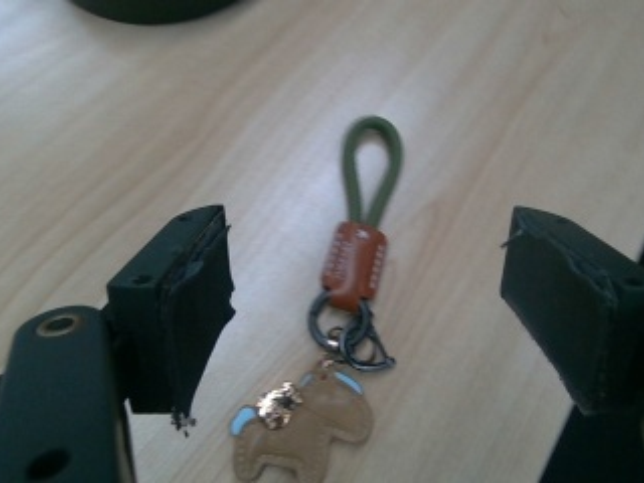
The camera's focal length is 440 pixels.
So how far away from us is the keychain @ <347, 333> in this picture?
The depth is 7.5 in.
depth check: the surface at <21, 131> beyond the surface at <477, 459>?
Yes.
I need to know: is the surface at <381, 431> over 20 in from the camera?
No.
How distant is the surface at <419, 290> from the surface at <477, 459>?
They're about 3.0 in apart.
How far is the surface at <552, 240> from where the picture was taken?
Approximately 3.4 in.
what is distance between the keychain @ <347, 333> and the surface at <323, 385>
The distance is about 1.0 in.
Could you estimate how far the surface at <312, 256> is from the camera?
It's about 8.3 in away.
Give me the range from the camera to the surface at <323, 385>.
That's 7.3 in.
